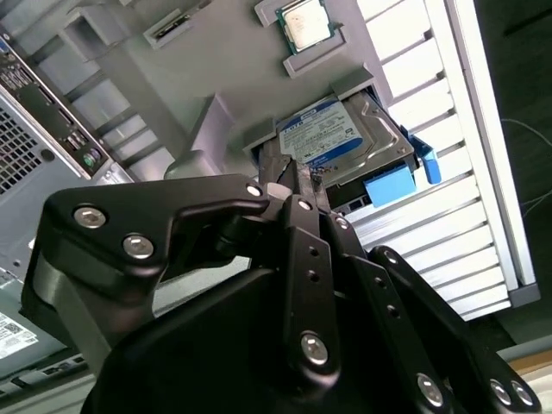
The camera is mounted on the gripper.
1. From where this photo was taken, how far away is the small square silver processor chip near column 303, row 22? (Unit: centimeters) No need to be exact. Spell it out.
twenty-seven centimetres
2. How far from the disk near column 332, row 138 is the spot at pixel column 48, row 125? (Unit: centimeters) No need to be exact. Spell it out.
twenty-four centimetres
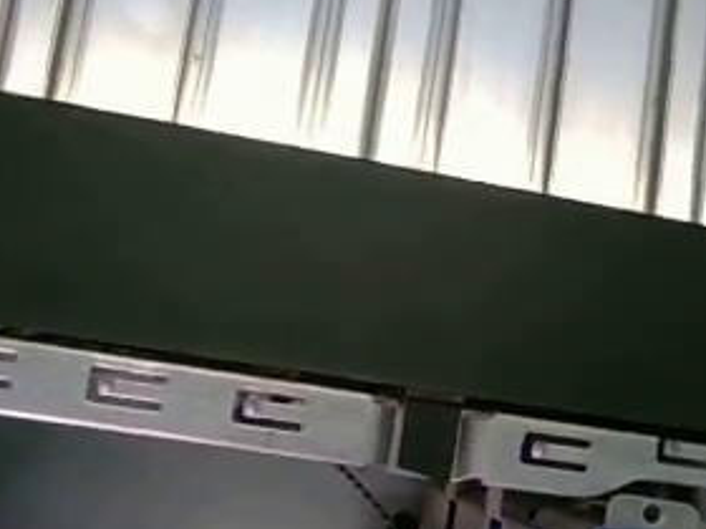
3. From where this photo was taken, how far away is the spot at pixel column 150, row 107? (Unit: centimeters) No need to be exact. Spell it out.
thirty-four centimetres
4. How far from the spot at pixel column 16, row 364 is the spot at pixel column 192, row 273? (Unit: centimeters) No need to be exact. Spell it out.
three centimetres
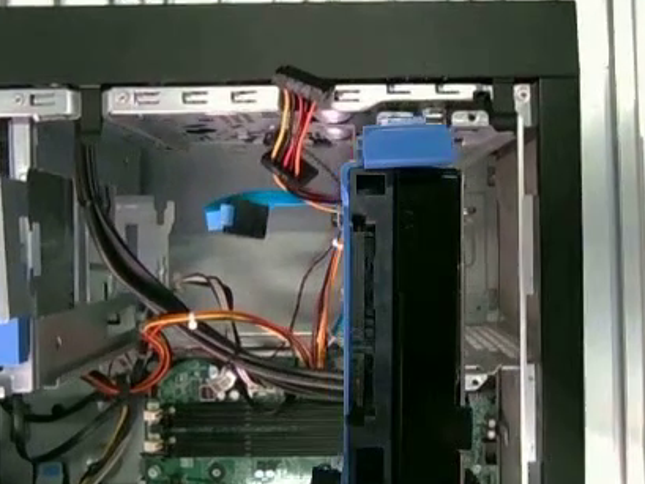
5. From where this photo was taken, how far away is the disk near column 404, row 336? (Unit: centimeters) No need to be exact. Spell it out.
thirteen centimetres
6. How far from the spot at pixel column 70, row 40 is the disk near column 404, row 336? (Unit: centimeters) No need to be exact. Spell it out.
twenty-three centimetres
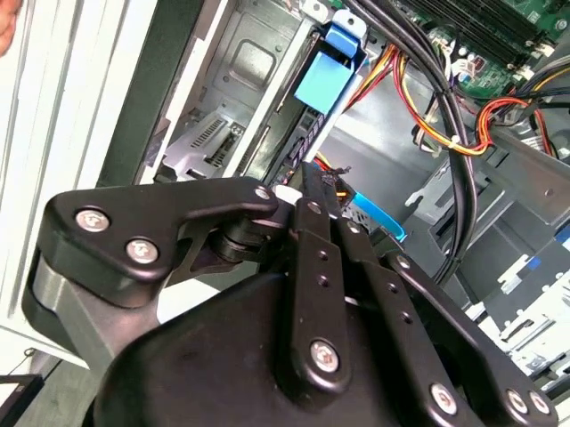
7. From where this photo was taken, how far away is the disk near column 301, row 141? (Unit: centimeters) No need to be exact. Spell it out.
twenty-one centimetres
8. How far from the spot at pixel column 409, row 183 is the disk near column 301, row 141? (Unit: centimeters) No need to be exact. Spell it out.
twenty-one centimetres
